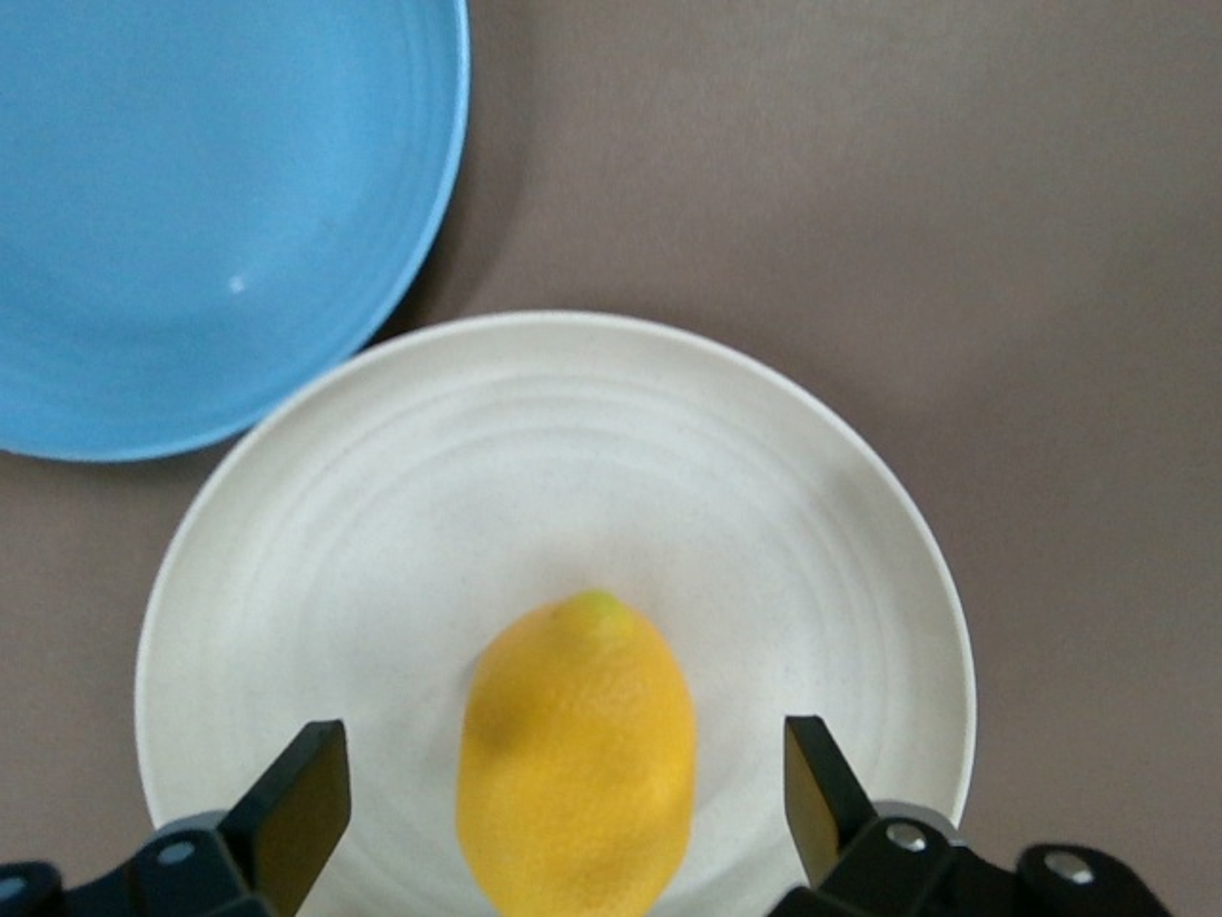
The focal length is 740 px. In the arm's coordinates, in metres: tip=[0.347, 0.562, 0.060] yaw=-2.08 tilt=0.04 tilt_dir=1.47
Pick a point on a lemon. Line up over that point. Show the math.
Lemon: at (579, 725)
Going straight down, the gripper lands at: (572, 703)
Error right in the image ≈ 0.002 m
Error up in the image ≈ -0.005 m
Image right, in the arm's axes = (cos(yaw), sin(yaw)) = (cos(-2.08), sin(-2.08)) = (-0.487, -0.873)
Image up, in the arm's axes = (-sin(yaw), cos(yaw)) = (0.873, -0.487)
Move = error right · image right + error up · image up = 0.002 · (-0.487, -0.873) + (-0.005) · (0.873, -0.487) = (-0.005, 0.001) m
New position = tip + move = (0.347, 0.562) + (-0.005, 0.001) = (0.342, 0.563) m
Length of the move = √((-0.005)² + 0.001²) = 0.005 m
Lined up before the move (within 0.02 m)? 0.005 < 0.02, so yes
